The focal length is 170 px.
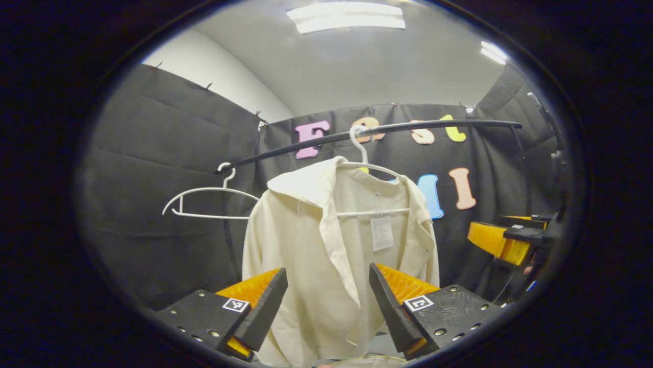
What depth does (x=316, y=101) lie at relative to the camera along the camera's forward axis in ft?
8.941

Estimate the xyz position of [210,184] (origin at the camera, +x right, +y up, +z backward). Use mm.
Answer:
(-726, 16, -846)

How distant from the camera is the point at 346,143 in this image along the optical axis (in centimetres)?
117.4

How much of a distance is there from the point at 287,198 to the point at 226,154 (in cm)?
107.6

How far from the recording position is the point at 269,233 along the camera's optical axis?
20.1cm

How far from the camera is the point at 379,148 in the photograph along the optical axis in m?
1.070

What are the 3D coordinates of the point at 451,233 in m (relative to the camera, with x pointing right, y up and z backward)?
(0.770, -0.327, -0.736)

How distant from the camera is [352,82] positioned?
2085 mm

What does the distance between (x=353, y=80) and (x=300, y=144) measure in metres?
2.471

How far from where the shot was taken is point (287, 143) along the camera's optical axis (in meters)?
1.293

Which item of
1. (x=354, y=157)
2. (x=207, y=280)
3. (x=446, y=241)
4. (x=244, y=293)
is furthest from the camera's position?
(x=354, y=157)

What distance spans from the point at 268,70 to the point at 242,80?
1.760 feet

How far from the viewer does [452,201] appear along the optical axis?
76.3 centimetres

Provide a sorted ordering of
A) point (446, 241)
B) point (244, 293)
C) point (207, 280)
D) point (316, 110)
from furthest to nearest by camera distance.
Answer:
point (316, 110), point (446, 241), point (207, 280), point (244, 293)

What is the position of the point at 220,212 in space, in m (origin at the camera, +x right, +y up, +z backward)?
(-0.667, -0.190, -0.872)

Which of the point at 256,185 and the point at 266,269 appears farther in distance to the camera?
the point at 256,185

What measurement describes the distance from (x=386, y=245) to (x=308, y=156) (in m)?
1.028

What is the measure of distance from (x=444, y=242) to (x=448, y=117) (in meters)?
0.958

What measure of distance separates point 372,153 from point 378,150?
1.98 inches

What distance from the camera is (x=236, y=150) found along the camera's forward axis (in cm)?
112.5

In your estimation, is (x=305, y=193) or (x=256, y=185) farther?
(x=256, y=185)

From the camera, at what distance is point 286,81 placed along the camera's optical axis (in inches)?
85.41
